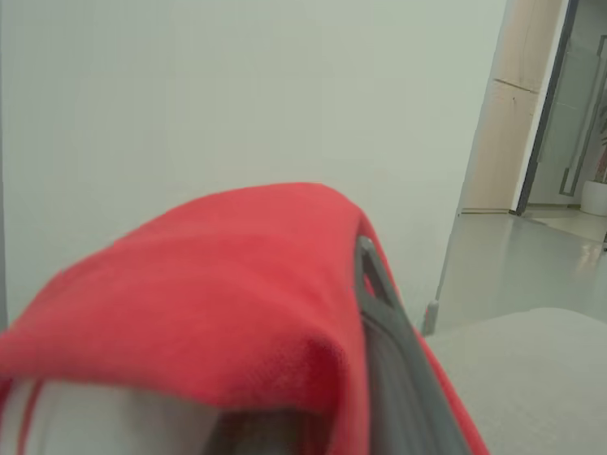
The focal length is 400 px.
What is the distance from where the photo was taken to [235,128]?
68.3 centimetres

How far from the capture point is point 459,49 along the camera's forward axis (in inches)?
34.52

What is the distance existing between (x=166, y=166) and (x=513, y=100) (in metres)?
3.67

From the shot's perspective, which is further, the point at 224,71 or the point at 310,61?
the point at 310,61

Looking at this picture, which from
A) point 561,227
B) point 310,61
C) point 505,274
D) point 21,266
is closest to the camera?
point 21,266

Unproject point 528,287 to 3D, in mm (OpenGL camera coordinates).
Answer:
(1236, -331, -2140)

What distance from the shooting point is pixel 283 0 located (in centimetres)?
65.5

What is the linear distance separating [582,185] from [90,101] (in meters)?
4.97

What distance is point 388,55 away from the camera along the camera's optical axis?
78.7cm

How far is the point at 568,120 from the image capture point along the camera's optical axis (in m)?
3.85

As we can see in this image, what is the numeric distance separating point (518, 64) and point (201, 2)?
11.751ft

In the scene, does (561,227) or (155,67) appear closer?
(155,67)

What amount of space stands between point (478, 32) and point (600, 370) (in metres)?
0.74

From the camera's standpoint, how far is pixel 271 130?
0.72 metres

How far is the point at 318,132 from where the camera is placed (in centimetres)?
76.5

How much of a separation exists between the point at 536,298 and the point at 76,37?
86.44 inches

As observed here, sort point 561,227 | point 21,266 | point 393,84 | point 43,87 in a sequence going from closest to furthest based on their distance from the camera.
1. point 43,87
2. point 21,266
3. point 393,84
4. point 561,227

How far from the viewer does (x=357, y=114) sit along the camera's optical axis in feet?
2.61

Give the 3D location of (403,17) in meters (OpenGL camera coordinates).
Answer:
(0.201, 0.424, -0.778)

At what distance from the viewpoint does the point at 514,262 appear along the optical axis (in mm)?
2504

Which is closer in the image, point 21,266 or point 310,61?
point 21,266

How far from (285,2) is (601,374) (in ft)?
2.56

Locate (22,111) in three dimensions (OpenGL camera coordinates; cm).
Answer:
(-37.8, 15.6, -53.6)
